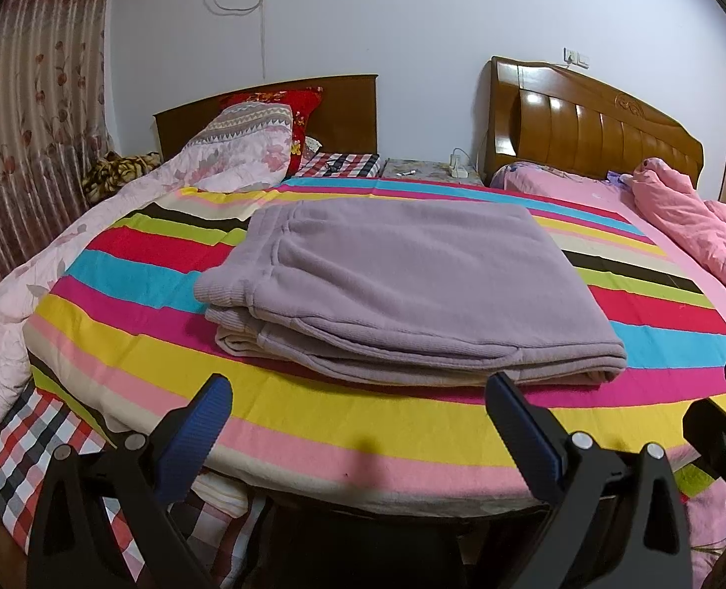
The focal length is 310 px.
- the surface at (160, 255) to the surface at (508, 437) straight line (feet): 1.5
- nearest pick (the surface at (508, 437), the surface at (453, 474)): surface at (508, 437)
- distance from camera to the surface at (160, 255) (feet): 1.2
- lens-to-surface at (358, 142) distance (feet): 5.3
- depth at the surface at (337, 54) (feet): 4.4
- the surface at (209, 68) depth from viewpoint (feet): 4.5
- distance from the surface at (168, 179) to the surface at (209, 68) (feet): 2.9
